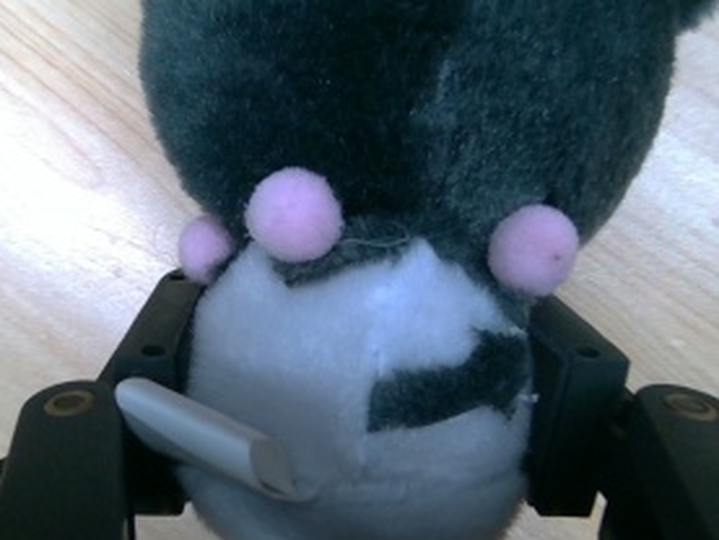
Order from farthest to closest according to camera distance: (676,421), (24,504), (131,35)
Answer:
(131,35)
(676,421)
(24,504)

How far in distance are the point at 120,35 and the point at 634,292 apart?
13.3cm

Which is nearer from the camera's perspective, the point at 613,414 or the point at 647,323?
the point at 613,414

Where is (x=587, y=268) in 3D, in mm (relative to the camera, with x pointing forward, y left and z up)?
(136, -52, 0)

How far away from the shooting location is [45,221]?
0.427ft

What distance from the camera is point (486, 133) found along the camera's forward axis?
59 mm

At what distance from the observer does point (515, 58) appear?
58mm

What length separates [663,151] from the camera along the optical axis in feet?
0.44

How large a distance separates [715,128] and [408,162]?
0.11 metres

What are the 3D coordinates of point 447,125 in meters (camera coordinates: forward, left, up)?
(0.058, -0.009, 0.014)

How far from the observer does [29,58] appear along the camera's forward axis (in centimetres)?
12.7

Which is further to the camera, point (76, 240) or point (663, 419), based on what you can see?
point (76, 240)

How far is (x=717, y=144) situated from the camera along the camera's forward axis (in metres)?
0.13

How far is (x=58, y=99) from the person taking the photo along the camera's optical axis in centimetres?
12.8

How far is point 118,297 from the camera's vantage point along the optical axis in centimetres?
13.3

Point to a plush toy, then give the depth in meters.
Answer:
(421, 92), 0.057 meters

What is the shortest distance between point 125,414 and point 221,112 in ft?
0.12
